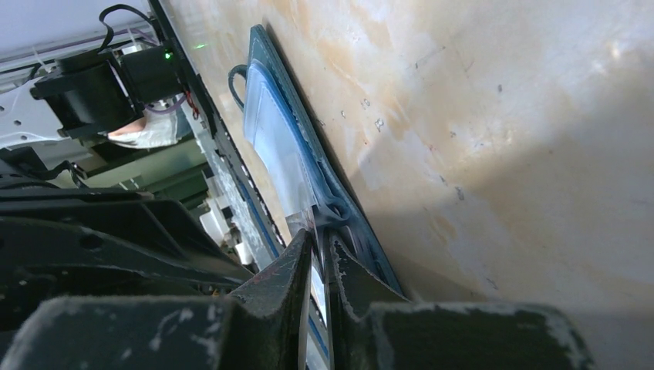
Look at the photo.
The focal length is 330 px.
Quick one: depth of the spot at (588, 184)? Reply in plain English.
I'd say 5 centimetres.
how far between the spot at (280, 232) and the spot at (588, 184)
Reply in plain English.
Around 30 centimetres.
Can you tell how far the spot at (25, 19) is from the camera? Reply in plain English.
Estimated at 58 centimetres.
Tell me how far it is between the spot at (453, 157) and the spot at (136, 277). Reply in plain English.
It's about 19 centimetres.
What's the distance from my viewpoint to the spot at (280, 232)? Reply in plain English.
About 33 centimetres.
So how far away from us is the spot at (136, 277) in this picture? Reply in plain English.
Approximately 19 centimetres.
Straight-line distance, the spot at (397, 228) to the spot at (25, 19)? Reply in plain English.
Estimated: 79 centimetres.
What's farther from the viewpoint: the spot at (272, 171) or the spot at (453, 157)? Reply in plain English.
The spot at (272, 171), I'd say.
